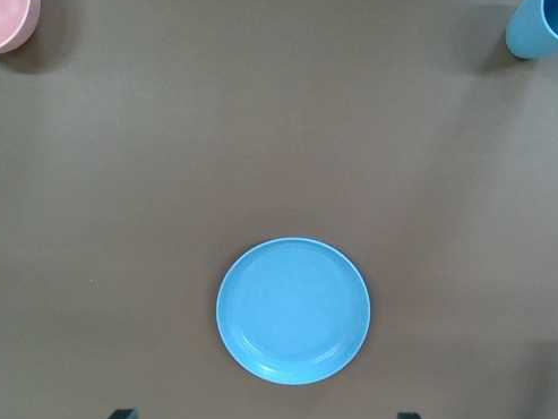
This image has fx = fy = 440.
Q: Please check if the blue plate near (293,304)'s width goes beyond 8.9 centimeters.
A: yes
Q: Could you estimate how far the blue plate near (293,304) is from the camera? (in centimetres)
A: 58.3
